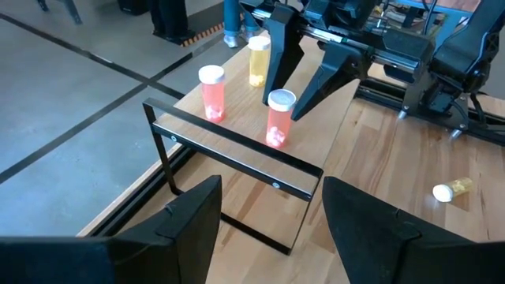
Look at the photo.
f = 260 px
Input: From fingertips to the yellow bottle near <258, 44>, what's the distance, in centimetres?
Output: 25.4 cm
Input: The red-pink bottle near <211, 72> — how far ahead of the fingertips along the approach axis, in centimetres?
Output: 18.0 cm
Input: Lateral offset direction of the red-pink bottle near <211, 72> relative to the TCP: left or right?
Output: Left
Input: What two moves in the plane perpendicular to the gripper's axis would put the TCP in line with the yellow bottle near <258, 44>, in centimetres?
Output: Left: 0.6 cm / up: 6.4 cm
